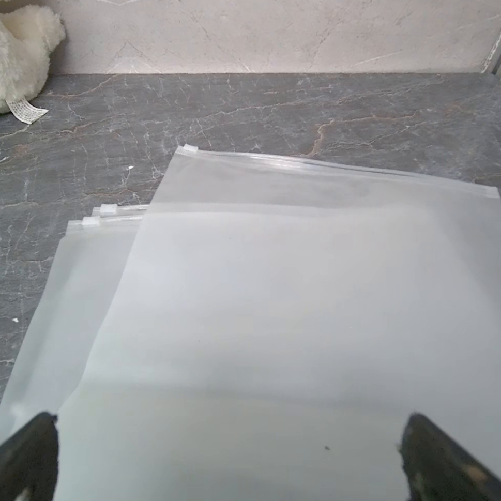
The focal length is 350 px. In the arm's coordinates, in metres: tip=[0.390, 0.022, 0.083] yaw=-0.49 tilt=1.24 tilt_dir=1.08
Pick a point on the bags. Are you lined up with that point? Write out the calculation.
Bags: pixel (293, 295)
Where the gripper would land if it went straight down: (237, 484)
Gap right in the image ≈ 0.032 m
Gap up in the image ≈ 0.084 m
Image right, in the arm's axes = (cos(yaw), sin(yaw)) = (cos(-0.49), sin(-0.49)) = (0.882, -0.471)
Image up, in the arm's axes = (-sin(yaw), cos(yaw)) = (0.471, 0.882)
Move = gap right · image right + gap up · image up = 0.032 · (0.882, -0.471) + 0.084 · (0.471, 0.882) = (0.068, 0.059) m
Goal = tip + move = (0.390, 0.022) + (0.068, 0.059) = (0.458, 0.081) m
Length of the move = √(0.068² + 0.059²) = 0.090 m
Lined up (within 0.02 m)? 0.090 ≥ 0.02, so no
